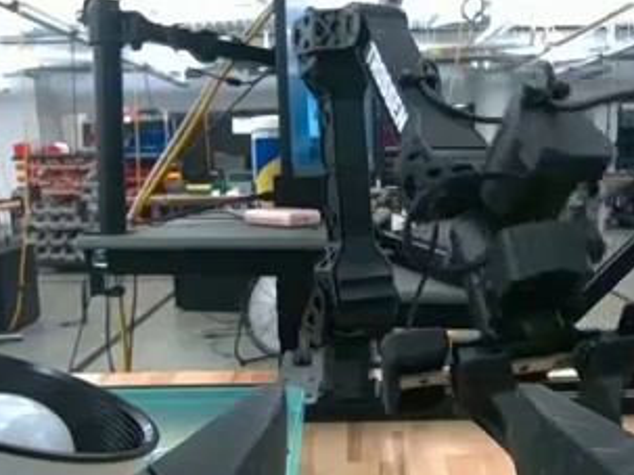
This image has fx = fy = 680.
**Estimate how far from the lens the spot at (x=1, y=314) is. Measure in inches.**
about 137.2 inches

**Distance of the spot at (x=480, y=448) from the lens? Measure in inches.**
about 24.1 inches

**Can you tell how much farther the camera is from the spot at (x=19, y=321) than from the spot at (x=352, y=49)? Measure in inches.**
about 114.4 inches

